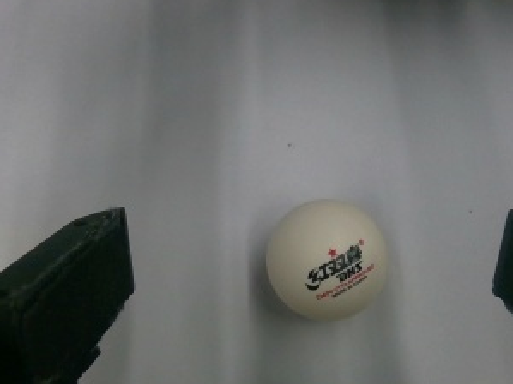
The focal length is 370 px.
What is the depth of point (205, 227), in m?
0.150
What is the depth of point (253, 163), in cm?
15.7
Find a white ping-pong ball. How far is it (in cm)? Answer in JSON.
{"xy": [326, 258], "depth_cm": 10.6}
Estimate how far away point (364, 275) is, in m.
0.107
